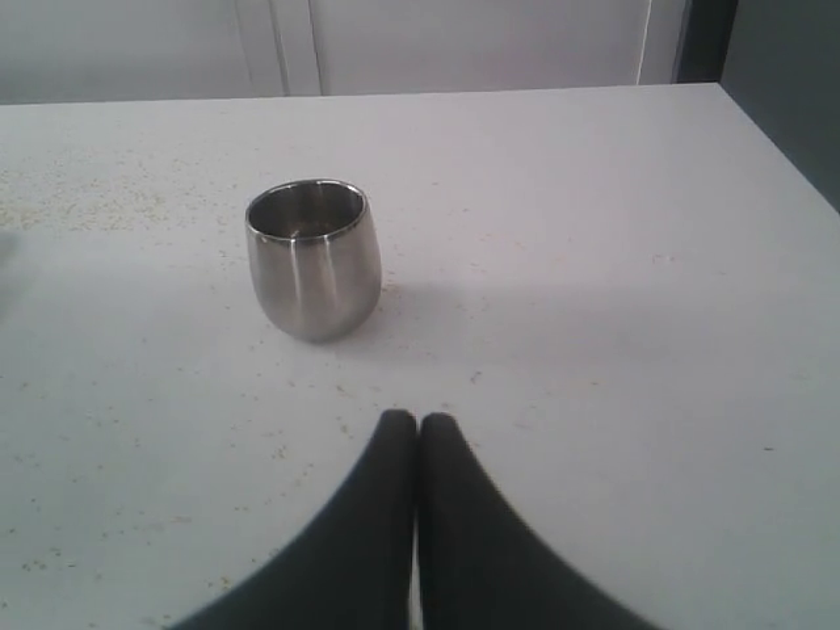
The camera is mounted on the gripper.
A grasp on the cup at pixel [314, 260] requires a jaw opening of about 7.5 centimeters.
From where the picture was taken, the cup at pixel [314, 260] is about 35.3 centimeters away.
